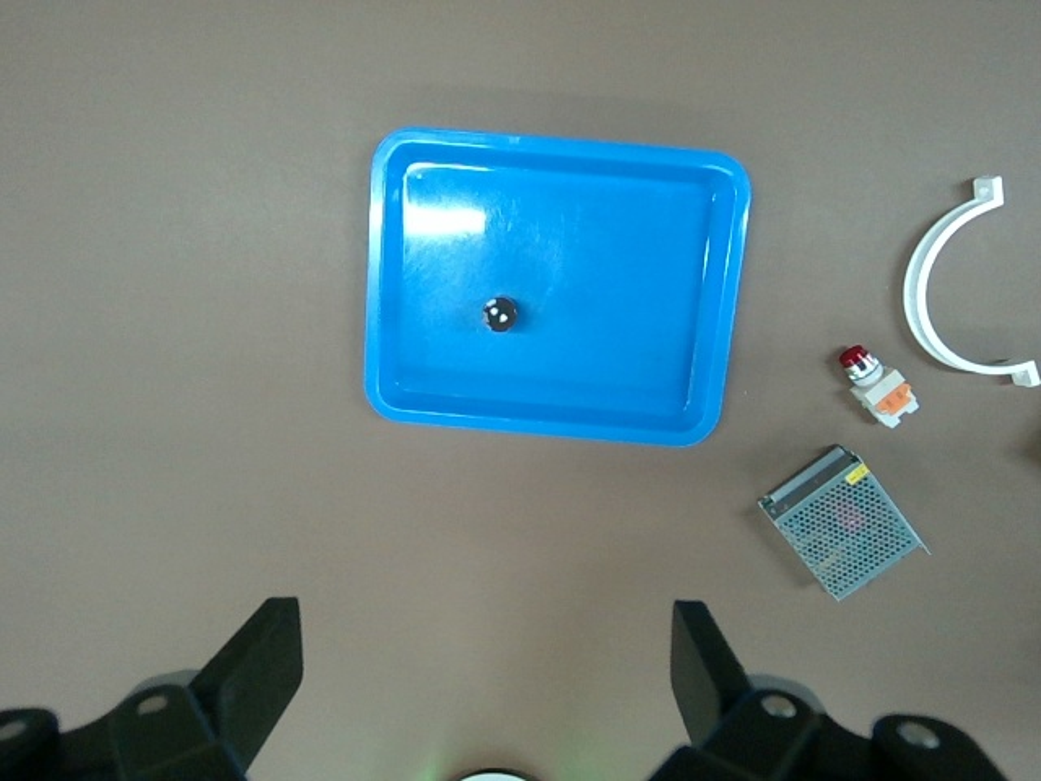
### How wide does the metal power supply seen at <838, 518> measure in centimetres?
Close to 9.7 centimeters.

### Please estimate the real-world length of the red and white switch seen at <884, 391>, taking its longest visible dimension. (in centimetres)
Roughly 8.1 centimeters at its longest.

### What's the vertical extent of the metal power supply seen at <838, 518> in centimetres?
It stands 3.9 centimeters high.

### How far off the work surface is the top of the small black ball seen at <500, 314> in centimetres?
It reaches 5.2 centimeters.

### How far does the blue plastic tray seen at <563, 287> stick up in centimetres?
Its top is 3.2 centimeters up.

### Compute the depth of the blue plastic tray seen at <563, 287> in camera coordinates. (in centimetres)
About 59.6 centimeters from the camera.

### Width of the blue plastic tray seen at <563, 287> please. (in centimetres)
Just about 33.1 centimeters.

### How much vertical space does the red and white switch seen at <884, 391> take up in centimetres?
It's 3.0 centimeters tall.

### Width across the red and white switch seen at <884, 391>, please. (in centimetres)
The red and white switch seen at <884, 391>: about 4.1 centimeters.

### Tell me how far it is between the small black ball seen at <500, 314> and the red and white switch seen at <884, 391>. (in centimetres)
approx 36.2 centimeters

